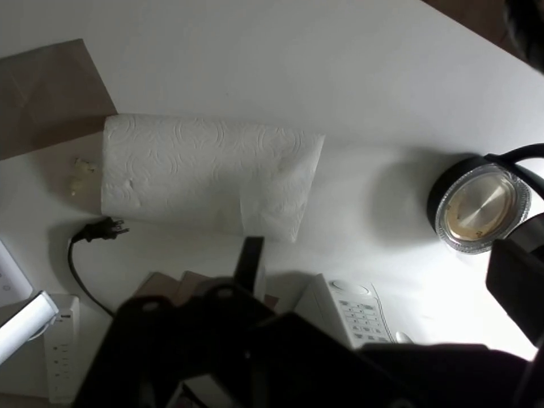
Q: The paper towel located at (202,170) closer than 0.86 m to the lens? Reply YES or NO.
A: YES.
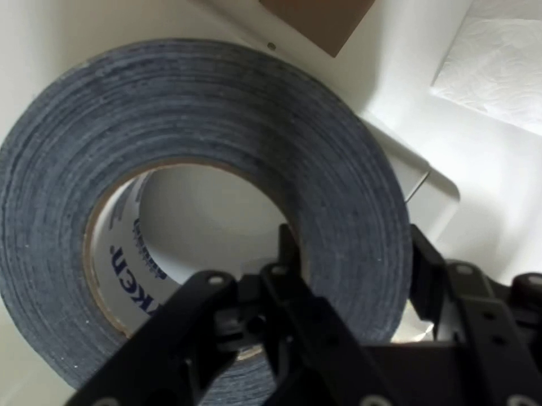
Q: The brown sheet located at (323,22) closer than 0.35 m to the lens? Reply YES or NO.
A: NO.
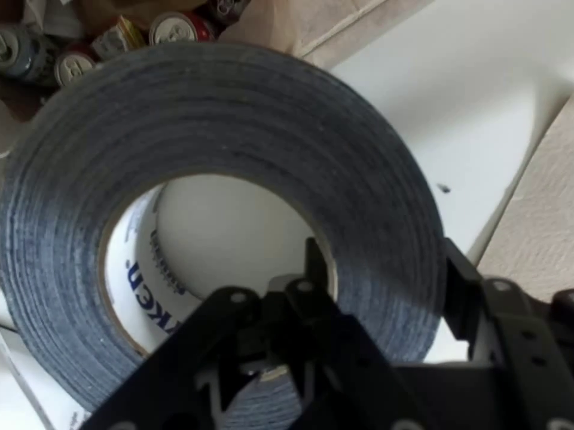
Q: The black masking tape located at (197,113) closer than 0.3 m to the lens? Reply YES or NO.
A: YES.
